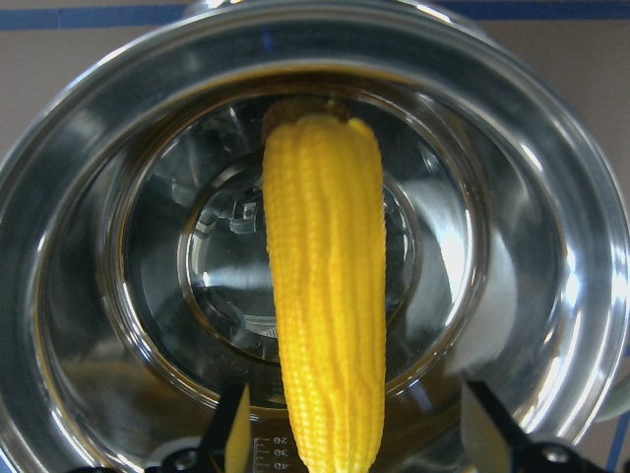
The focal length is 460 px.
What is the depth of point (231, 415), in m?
0.138
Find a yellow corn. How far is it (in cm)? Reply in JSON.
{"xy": [322, 172], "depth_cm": 17.5}
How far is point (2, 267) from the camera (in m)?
0.143
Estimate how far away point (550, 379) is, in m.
0.193
